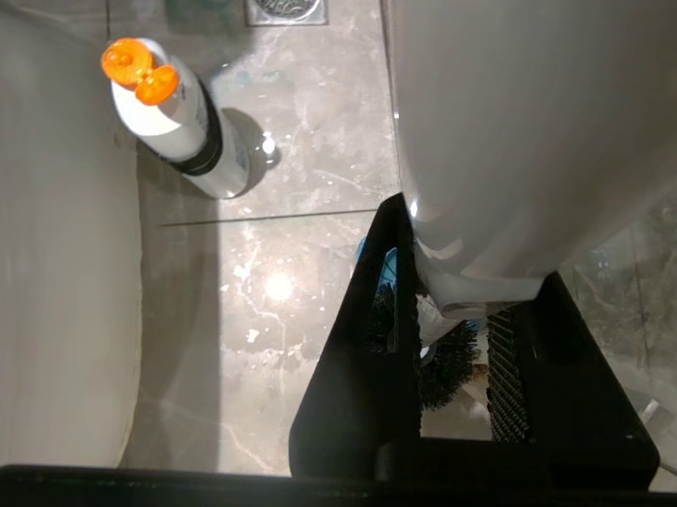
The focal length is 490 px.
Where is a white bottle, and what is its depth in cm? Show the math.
Pixel: (184, 114)
Opposite edges: (150, 147), (204, 86)
Size in the image = sqrt((204 - 150)**2 + (147 - 86)**2) = 81 px
Physical size ~ 6.4 cm
Depth = focal length * physical size / size in the image = 490 * 6.4 / 81 = 38.7 cm
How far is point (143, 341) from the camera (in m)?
0.544
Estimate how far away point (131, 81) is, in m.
0.312
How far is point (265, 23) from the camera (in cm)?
60.1
